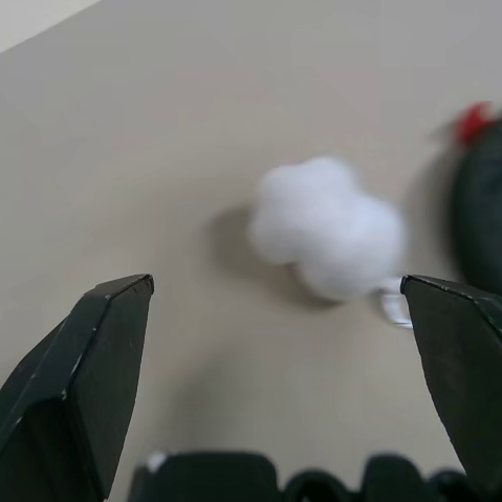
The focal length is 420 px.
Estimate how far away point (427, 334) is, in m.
0.092
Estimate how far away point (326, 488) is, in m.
0.061
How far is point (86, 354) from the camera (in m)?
0.064
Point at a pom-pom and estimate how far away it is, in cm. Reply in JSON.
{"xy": [327, 227], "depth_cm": 15.4}
